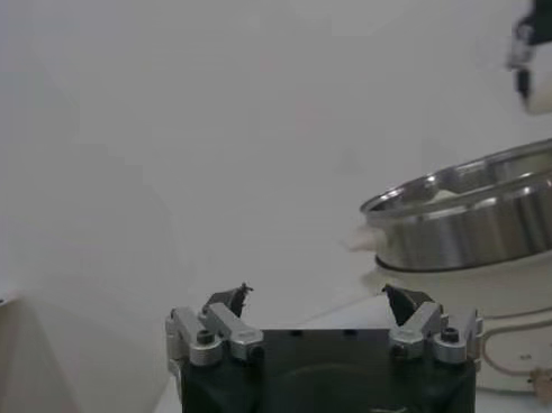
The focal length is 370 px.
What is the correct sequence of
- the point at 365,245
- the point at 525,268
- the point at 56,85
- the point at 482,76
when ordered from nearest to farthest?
the point at 525,268 → the point at 365,245 → the point at 56,85 → the point at 482,76

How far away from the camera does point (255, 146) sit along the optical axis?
70.6cm

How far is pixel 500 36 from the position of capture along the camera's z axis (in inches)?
30.36

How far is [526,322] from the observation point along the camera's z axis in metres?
0.33

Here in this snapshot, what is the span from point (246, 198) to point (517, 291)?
0.48m

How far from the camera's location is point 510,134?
2.560ft

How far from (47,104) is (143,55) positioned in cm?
18.5

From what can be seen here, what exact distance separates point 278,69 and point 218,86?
117 millimetres

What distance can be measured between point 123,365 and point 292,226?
416 millimetres

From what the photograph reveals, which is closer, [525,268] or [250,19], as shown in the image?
[525,268]

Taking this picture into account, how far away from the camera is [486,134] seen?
771mm

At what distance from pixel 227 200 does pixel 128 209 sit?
0.18 metres

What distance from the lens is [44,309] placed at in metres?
0.69

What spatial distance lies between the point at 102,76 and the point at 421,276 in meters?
0.62

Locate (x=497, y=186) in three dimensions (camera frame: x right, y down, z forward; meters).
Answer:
(0.200, -0.018, 0.324)

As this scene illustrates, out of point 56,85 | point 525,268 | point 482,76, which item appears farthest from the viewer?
point 482,76

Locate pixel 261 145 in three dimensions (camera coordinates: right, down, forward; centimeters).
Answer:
(-2.7, -11.6, 70.8)

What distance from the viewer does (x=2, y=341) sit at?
687 millimetres

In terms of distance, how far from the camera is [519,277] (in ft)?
1.06

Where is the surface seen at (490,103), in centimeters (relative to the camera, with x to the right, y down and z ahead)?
(46.0, -22.0, 77.0)

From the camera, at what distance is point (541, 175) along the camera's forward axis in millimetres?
313

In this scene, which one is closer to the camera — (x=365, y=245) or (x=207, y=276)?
(x=365, y=245)
